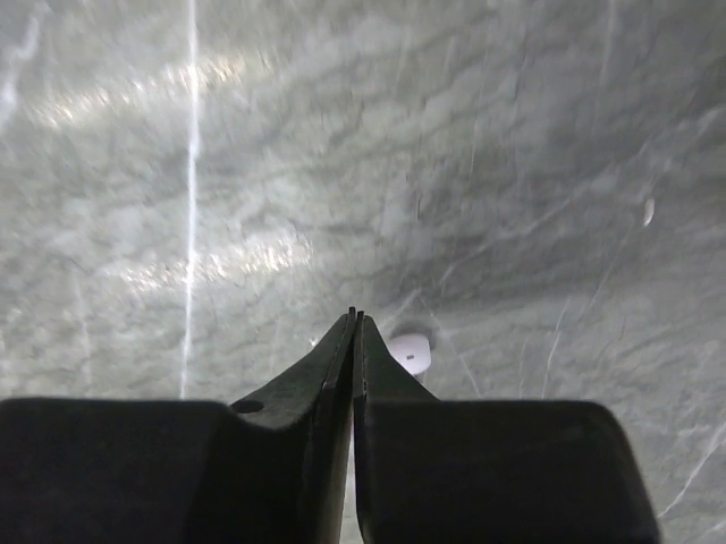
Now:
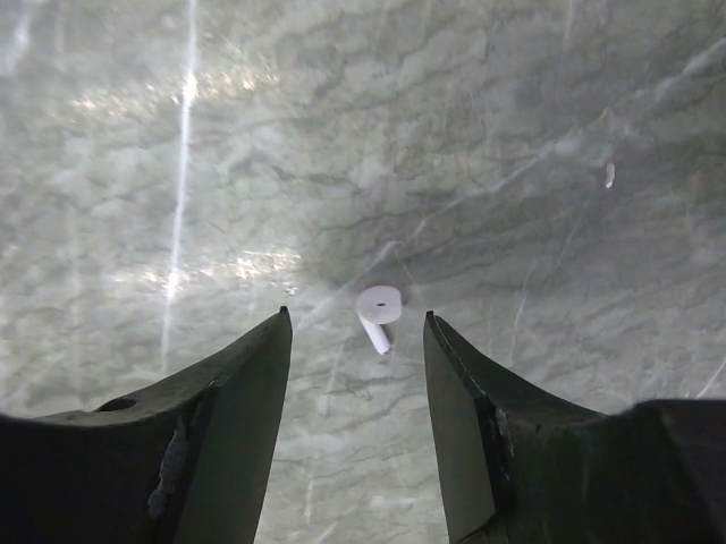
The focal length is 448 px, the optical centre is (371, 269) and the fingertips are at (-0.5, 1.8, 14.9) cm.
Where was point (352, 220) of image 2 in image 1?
[374, 269]
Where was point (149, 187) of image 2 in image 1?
[156, 245]
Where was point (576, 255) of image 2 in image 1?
[612, 293]
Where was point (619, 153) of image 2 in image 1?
[660, 188]
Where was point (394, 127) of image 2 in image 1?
[417, 172]
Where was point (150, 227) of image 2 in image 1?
[160, 284]
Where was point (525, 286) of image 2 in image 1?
[558, 326]
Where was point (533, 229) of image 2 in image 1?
[567, 269]
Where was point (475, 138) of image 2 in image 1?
[505, 180]
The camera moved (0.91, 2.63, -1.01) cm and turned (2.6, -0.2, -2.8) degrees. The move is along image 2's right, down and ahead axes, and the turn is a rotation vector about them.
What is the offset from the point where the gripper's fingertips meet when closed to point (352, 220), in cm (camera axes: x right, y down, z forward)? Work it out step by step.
In image 1: (374, 269)
Lens distortion: small
Without the rotation = (374, 269) rotated by (-2.6, 0.2, 2.8) degrees = (375, 290)
Parallax in y = 290 − 220 = 70 px
Pixels from centre = 290 − 269 = 21 px
Depth = (focal length × move down − pixels from centre × move ahead) / parallax = (448 × 2.63 − 21 × (-1.01)) / 70 = (1178.24 − (-21.21)) / 70 = 1199.45 / 70 = 17.1 cm
Right of the camera = (x − centre x) × depth / focal length = (352 − 371) × 17.1 / 448 = -0.7 cm
Down from the camera = (y − centre y) × depth / focal length = (220 − 269) × 17.1 / 448 = -1.9 cm
Offset = (right, down, depth) − fingertips = (-0.7, -1.9, 17.1) − (-0.5, 1.8, 14.9) = (-0.2, -3.7, 2.2) cm
Would closing now pinch that exact spot? no
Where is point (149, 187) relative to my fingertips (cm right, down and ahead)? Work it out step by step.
In image 1: (156, 245)
Lens distortion: small
Without the rotation = (156, 245) rotated by (-2.6, 0.2, 2.8) degrees = (159, 255)
Parallax in y = 255 − 187 = 68 px
Pixels from centre = 255 − 269 = -14 px
Depth = (focal length × move down − pixels from centre × move ahead) / parallax = (448 × 2.63 − (-14) × (-1.01)) / 68 = (1178.24 − 14.14) / 68 = 1164.1 / 68 = 17.1 cm
Right of the camera = (x − centre x) × depth / focal length = (149 − 371) × 17.1 / 448 = -8.5 cm
Down from the camera = (y − centre y) × depth / focal length = (187 − 269) × 17.1 / 448 = -3.1 cm
Offset = (right, down, depth) − fingertips = (-8.5, -3.1, 17.1) − (-0.5, 1.8, 14.9) = (-8.0, -4.9, 2.2) cm
Would closing now pinch that exact spot? no
